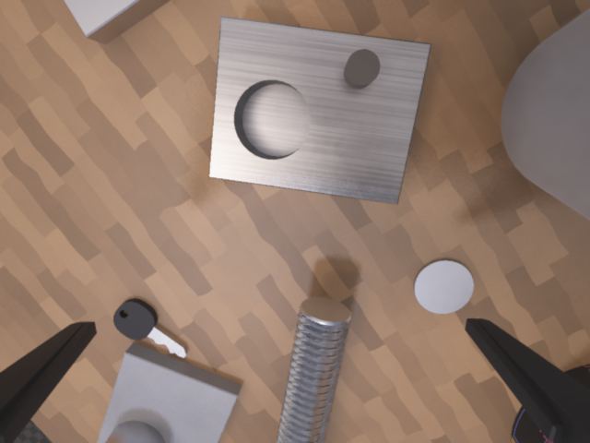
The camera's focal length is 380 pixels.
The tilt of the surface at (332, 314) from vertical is 0 deg.
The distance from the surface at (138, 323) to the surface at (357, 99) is 13.4 cm.
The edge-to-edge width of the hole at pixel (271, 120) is 2.6 cm.
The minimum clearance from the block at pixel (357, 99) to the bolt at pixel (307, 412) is 4.2 cm.
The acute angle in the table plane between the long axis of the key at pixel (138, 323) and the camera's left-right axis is 38 deg.
